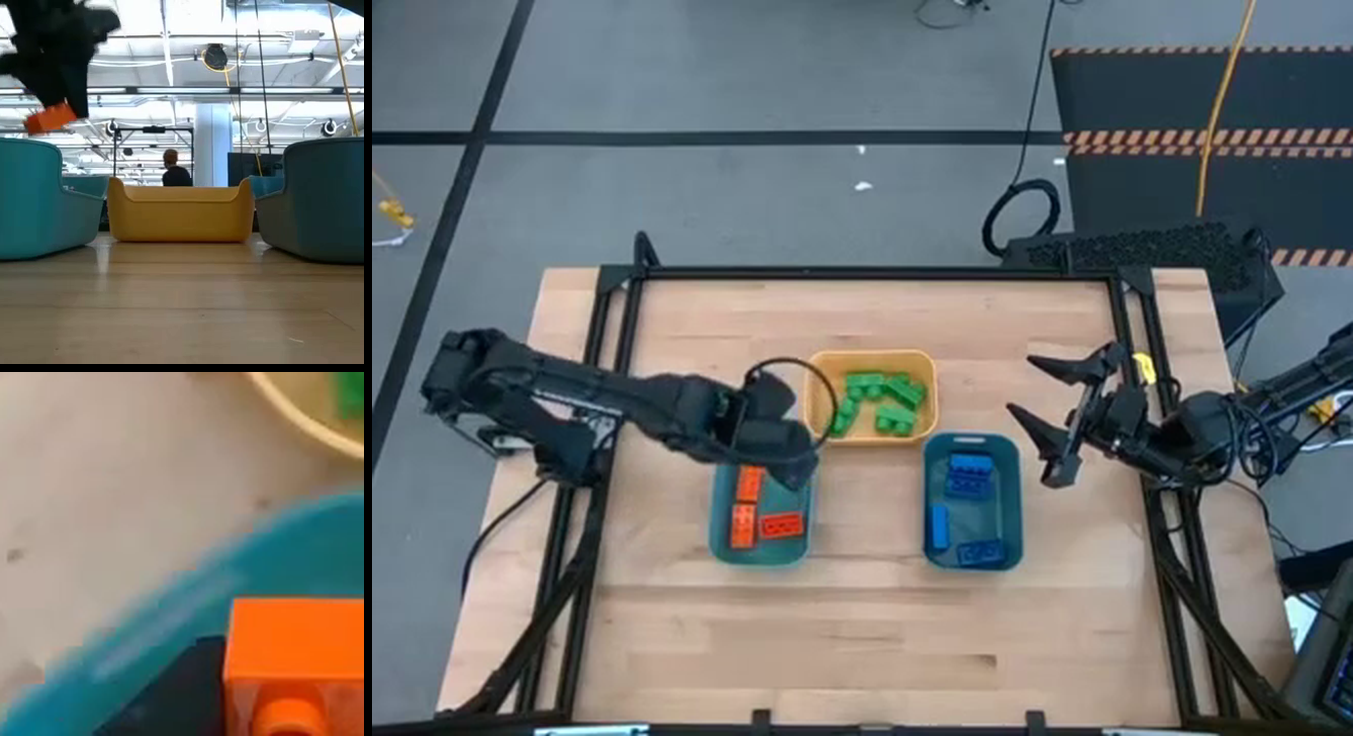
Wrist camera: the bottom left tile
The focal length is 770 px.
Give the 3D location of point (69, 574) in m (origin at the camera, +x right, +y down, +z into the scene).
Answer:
(-0.038, 0.007, 0.270)

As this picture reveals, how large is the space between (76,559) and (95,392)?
5.9cm

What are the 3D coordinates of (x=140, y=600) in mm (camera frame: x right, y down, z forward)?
(-13, 16, 266)

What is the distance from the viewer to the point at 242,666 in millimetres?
87

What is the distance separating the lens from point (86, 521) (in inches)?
10.65

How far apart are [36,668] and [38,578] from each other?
31mm

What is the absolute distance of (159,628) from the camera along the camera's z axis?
0.626 feet

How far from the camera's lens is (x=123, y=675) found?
7.60 inches

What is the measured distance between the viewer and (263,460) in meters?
0.264

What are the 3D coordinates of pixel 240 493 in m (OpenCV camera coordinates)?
(0.021, -0.021, 0.264)

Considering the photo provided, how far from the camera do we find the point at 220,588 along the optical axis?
191mm

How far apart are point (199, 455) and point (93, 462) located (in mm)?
37

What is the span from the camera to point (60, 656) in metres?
0.268

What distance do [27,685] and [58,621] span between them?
0.024 m

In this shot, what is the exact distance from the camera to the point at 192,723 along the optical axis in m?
0.078

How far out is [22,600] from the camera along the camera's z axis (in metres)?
0.272
